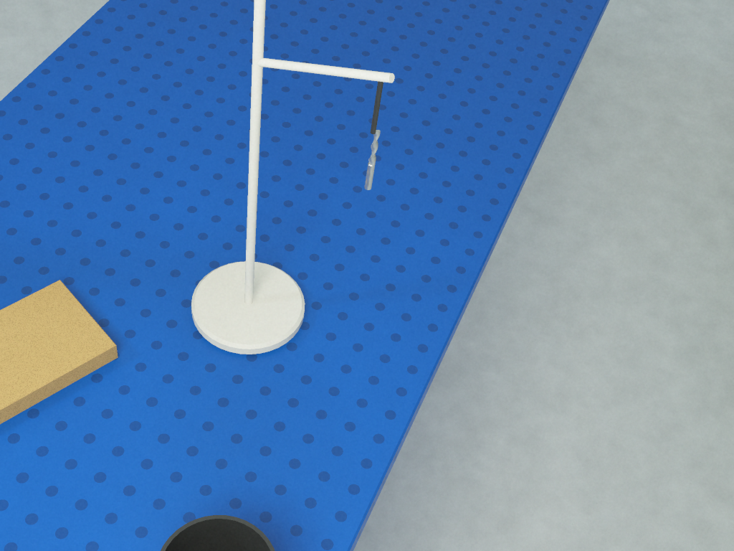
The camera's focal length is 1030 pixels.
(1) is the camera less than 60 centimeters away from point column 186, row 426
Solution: no
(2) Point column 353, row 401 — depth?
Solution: 93.6 centimeters
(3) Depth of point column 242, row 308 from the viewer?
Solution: 97.3 centimeters
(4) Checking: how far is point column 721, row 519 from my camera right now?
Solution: 161.6 centimeters
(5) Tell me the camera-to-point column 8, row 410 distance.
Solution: 87.5 centimeters
